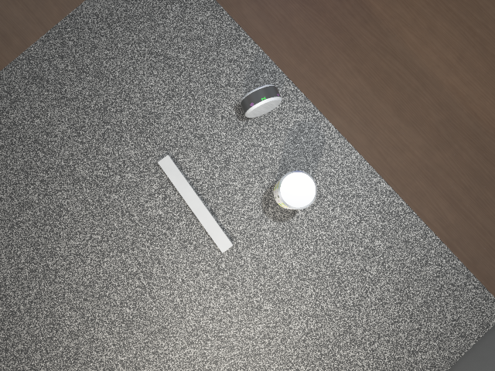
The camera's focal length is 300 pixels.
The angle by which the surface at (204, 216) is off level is 1 degree.
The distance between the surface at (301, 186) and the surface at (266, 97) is 192 millimetres.
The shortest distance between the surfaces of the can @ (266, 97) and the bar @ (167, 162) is 188 millimetres.
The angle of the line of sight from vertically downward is 4 degrees.
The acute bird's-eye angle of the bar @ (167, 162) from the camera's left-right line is 54 degrees.
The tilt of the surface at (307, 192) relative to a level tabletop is 0 degrees.
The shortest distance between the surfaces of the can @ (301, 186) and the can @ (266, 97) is 149 millimetres.
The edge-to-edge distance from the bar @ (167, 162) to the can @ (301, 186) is 133 millimetres.
